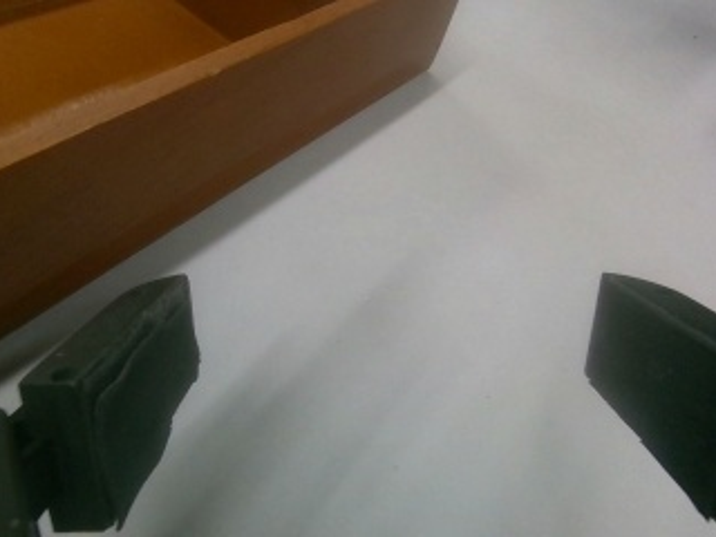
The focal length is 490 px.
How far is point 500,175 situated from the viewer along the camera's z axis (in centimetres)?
20.1

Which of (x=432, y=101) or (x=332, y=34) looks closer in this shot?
(x=332, y=34)

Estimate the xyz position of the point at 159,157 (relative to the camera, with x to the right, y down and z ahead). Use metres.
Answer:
(-0.052, -0.029, 0.125)

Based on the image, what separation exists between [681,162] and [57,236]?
0.27 metres

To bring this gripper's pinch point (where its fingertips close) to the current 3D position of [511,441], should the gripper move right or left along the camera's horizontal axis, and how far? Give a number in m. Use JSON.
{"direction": "right", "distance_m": 0.037}

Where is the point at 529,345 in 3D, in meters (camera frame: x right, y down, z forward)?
(0.055, 0.025, 0.159)

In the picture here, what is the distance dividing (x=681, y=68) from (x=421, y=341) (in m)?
0.27

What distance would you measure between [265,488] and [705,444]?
0.09 metres

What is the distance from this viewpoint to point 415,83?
222mm

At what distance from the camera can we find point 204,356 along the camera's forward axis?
13.0cm

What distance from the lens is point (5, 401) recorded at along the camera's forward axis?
0.11 meters

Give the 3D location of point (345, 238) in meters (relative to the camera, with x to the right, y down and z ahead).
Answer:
(-0.004, -0.010, 0.164)

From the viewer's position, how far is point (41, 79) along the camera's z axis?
16.9 cm

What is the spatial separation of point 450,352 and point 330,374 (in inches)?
1.54

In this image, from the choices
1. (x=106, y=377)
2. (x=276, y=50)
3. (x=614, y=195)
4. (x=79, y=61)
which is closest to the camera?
(x=106, y=377)

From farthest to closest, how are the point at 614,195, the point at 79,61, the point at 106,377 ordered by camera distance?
the point at 614,195, the point at 79,61, the point at 106,377

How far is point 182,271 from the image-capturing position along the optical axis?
14.3cm

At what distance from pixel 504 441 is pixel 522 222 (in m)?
0.09

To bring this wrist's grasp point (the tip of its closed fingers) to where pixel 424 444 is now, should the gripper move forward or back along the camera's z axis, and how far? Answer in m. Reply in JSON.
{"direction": "forward", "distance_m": 0.020}

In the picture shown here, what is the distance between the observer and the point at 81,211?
0.11 metres

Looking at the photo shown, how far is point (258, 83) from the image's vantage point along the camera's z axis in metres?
0.14

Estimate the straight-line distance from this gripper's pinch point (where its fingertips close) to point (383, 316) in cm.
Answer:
4.0

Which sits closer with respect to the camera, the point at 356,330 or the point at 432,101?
the point at 356,330

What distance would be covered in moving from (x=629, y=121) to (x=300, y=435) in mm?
228

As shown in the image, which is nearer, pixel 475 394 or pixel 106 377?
pixel 106 377

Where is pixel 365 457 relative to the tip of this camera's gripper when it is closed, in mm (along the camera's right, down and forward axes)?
(-5, 43, 14)

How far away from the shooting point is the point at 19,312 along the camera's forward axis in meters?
0.12
